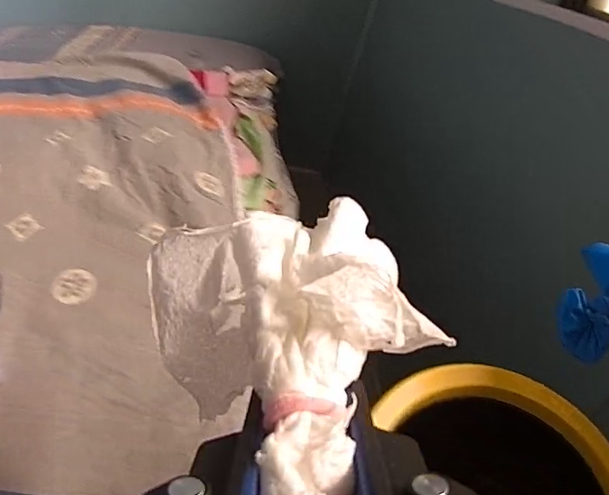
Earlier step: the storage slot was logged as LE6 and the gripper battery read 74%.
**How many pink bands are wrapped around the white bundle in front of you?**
There is one pink band around the white bundle.

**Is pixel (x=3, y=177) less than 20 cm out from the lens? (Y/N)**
N

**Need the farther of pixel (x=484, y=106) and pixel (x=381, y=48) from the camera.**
pixel (x=381, y=48)

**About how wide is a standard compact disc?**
A standard compact disc is about 12 centimeters across.

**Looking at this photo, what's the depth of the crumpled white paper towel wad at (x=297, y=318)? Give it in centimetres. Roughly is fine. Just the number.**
12

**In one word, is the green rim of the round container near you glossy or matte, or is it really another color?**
Yellow

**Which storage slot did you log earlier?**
Slot LE6

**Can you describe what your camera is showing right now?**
A crumpled white bundle tied with a pink band is in front of me, with a cloth-covered bed on the left, a dark wall behind, and a round yellow-rimmed container at the lower right.

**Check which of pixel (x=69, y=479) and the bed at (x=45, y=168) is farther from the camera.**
bed at (x=45, y=168)

